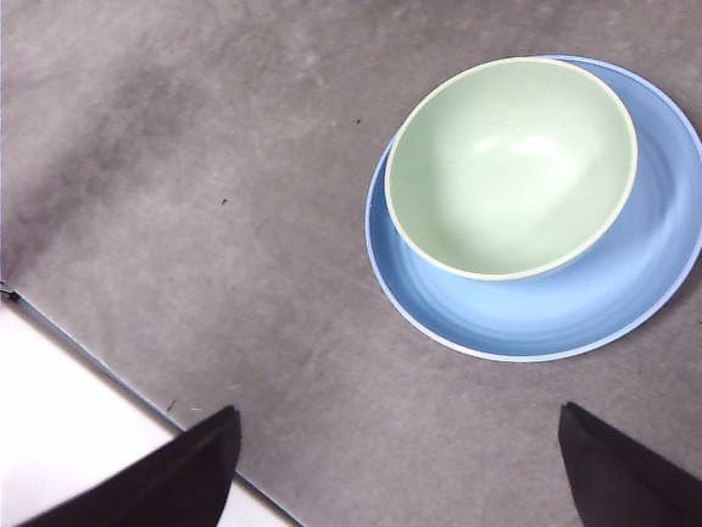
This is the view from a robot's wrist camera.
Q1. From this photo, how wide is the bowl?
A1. It's about 5.4 in across.

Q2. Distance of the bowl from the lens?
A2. I'd estimate 14.2 in.

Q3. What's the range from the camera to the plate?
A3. It's 12.5 in away.

